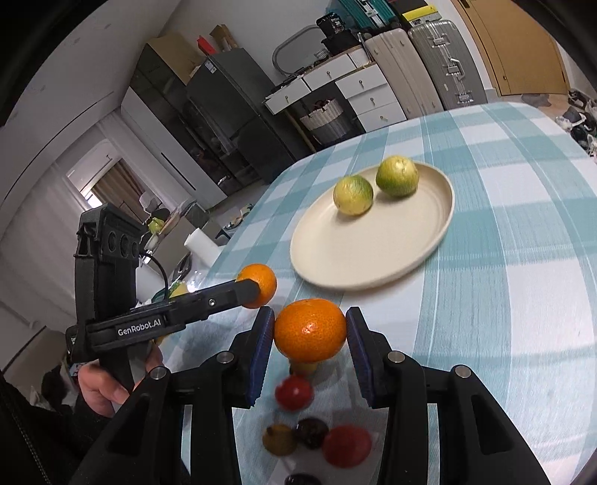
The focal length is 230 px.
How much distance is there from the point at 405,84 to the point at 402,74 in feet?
0.315

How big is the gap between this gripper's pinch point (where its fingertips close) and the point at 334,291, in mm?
128

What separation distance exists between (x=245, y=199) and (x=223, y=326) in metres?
2.680

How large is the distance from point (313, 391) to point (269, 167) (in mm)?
2601

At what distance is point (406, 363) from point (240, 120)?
2584 millimetres

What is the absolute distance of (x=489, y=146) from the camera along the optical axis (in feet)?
0.797

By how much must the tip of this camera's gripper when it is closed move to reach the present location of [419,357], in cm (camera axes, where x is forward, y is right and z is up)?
(2.5, 8.6, -4.2)

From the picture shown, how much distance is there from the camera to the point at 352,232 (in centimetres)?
29.6

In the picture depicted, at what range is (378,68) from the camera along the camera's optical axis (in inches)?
49.69

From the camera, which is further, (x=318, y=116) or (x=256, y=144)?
(x=256, y=144)

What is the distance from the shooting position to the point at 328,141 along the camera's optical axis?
194.8 cm

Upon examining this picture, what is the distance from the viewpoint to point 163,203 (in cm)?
329.5

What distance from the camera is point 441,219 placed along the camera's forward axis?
0.219 m

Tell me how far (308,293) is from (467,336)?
0.617 ft

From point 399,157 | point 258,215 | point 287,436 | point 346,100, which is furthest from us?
point 346,100

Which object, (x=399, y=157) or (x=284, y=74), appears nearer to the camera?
(x=399, y=157)

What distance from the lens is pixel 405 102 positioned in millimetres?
1496

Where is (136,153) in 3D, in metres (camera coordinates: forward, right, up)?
(2.697, -2.871, 1.741)

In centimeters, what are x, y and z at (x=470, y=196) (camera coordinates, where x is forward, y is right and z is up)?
(21.7, 19.3, 7.4)

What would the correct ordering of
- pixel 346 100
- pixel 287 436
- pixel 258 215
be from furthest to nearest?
pixel 346 100, pixel 258 215, pixel 287 436

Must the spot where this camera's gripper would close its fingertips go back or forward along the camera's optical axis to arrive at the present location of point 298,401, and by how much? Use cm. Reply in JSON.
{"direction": "forward", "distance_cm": 3.1}

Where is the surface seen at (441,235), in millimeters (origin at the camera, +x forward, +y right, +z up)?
(179, 118, 20)

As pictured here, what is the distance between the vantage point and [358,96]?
1.560 m

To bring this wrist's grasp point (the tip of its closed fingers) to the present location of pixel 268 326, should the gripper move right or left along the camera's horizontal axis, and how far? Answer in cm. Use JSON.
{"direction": "left", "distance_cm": 2.1}

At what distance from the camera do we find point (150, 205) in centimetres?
346.5

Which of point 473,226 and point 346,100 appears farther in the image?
point 346,100

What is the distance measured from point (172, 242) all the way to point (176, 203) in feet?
8.521
